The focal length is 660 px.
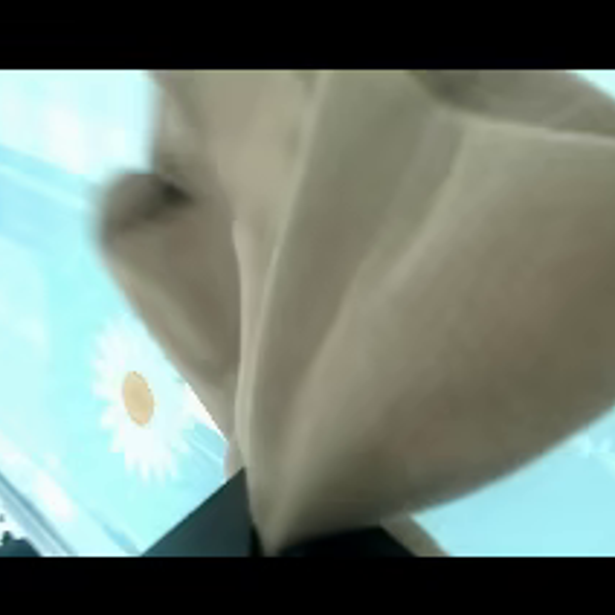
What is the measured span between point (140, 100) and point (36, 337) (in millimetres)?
267

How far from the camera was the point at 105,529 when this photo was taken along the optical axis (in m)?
0.55

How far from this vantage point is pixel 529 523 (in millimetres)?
282

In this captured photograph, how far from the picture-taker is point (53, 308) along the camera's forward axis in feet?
1.80

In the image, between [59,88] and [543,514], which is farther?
[59,88]

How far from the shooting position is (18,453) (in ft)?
2.14

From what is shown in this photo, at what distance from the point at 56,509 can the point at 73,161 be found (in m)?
0.33

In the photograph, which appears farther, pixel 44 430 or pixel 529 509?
pixel 44 430

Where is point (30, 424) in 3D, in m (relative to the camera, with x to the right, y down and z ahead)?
(-0.266, 0.113, 0.621)

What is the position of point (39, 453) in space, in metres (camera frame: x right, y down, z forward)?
(-0.258, 0.141, 0.620)

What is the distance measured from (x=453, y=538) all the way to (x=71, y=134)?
373mm

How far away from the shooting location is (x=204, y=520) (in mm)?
144

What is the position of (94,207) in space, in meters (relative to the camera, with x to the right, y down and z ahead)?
(-0.153, -0.072, 0.476)

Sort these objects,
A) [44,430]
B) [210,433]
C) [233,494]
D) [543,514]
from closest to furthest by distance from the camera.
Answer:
[233,494] → [543,514] → [210,433] → [44,430]

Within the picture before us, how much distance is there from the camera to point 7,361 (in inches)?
24.85

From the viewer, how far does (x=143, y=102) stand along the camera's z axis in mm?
411

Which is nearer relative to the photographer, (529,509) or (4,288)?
(529,509)

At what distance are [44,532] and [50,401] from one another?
153 mm

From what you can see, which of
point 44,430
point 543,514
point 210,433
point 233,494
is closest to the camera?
point 233,494

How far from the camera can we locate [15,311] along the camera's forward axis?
600 mm

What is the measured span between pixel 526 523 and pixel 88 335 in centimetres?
36.1

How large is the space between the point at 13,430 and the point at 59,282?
211 mm

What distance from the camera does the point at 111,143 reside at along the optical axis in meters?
0.44
